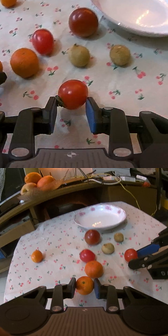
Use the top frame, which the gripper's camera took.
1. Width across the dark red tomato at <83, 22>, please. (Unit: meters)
That'd be about 0.041 meters.
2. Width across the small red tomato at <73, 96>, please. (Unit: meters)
That'd be about 0.024 meters.
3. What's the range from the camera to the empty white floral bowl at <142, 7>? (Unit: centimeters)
I'd estimate 27.3 centimeters.
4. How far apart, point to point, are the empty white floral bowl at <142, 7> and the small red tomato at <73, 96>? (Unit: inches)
About 8.5 inches.
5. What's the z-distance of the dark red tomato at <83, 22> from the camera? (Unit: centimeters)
I'd say 22.4 centimeters.
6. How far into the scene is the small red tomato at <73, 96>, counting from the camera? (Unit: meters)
Roughly 0.139 meters from the viewpoint.
